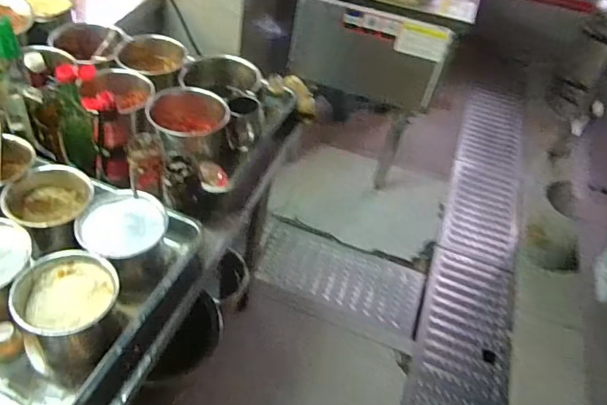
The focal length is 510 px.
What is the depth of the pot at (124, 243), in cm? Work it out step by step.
Opposite edges: (128, 189), (128, 303)
Real span ≈ 17.6 cm
Span in the image = 303 - 189 = 114 px
Depth = focal length × real span / span in the image = 510 × 17.6 / 114 = 78.7 cm
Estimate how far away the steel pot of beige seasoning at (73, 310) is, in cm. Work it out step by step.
Opposite edges: (65, 250), (65, 387)
Real span ≈ 19.0 cm
Span in the image = 387 - 250 = 137 px
Depth = focal length × real span / span in the image = 510 × 19.0 / 137 = 70.7 cm
